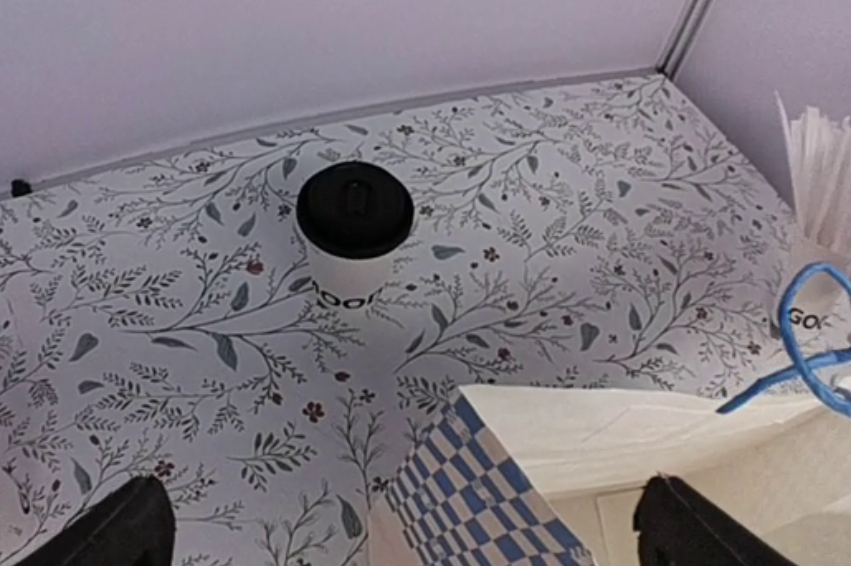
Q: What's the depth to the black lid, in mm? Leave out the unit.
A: 410
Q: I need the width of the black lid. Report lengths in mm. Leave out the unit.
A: 86
